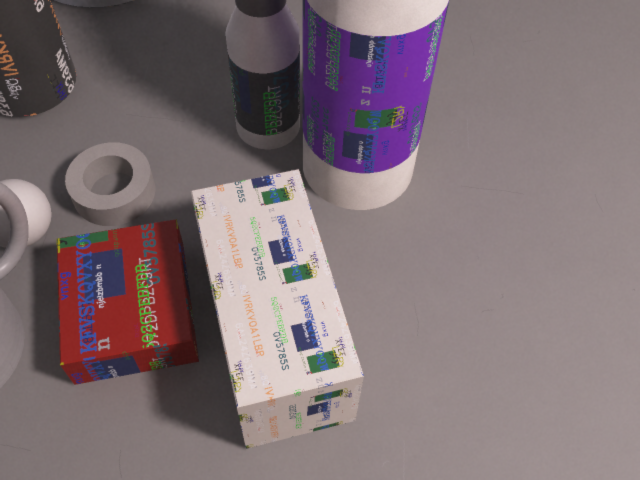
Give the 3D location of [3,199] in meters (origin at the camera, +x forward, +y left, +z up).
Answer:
(0.391, 0.168, 0.022)

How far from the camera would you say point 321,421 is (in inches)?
15.49

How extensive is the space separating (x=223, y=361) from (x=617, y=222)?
0.271m

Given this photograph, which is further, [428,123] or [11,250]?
[428,123]

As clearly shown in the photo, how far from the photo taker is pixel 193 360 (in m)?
0.422

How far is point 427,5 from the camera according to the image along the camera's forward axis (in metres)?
0.350

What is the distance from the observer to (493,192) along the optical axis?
49.4cm

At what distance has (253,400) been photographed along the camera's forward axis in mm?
344

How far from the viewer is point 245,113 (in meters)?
0.485

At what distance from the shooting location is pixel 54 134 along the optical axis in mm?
513

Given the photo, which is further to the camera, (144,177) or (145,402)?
(144,177)

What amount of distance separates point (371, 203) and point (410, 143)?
0.053m

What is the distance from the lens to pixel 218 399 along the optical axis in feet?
1.359

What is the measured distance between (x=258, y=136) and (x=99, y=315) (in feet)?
0.546

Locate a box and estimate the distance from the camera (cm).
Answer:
[124, 302], 41.1 cm

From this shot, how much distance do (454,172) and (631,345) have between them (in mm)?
158

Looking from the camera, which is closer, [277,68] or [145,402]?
[145,402]

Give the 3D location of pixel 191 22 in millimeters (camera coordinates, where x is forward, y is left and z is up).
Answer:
(576, 101, 171)
